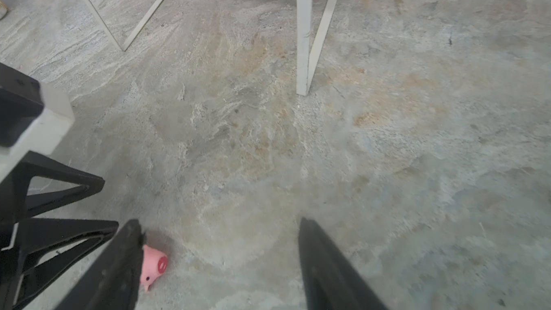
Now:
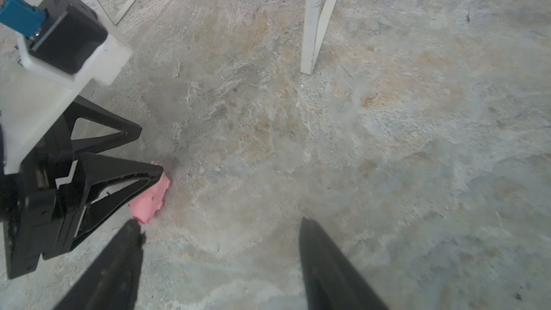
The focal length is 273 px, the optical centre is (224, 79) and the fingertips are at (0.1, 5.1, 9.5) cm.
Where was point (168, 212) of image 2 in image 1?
[175, 228]
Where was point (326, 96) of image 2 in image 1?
[321, 115]
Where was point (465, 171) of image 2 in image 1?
[451, 185]
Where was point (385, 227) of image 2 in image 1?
[377, 239]
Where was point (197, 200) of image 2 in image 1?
[202, 216]
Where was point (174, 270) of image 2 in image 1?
[182, 283]
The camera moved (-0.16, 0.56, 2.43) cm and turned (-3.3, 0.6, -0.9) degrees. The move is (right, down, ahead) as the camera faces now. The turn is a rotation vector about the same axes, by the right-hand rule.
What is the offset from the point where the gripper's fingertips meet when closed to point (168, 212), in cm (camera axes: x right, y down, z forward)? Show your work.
Match in image 1: (175, 228)
Lens distortion: small
Without the rotation = (175, 228) rotated by (3.3, -0.6, 0.9) degrees = (171, 208)
Parallax in y = 208 − 212 = -4 px, too small to triangulate
Estimated depth ≈ 25.4 cm
Right of the camera ≈ -5.1 cm
Down from the camera ≈ 11.6 cm
Offset = (right, down, depth) − fingertips = (-5.1, 11.6, 25.4) − (0.1, 5.1, 9.5) = (-5.2, 6.5, 15.9) cm
Between the fingers? no
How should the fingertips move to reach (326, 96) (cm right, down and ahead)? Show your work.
Match in image 1: (321, 115)
Lens distortion: small
Without the rotation = (321, 115) rotated by (3.3, -0.6, 0.9) degrees = (317, 100)
Parallax in x = 317 − 326 = -9 px, too small to triangulate
Estimated depth ≈ 28.2 cm
Right of the camera ≈ 10.6 cm
Down from the camera ≈ 1.6 cm
Offset = (right, down, depth) − fingertips = (10.6, 1.6, 28.2) − (0.1, 5.1, 9.5) = (10.5, -3.5, 18.7) cm
Between the fingers? no
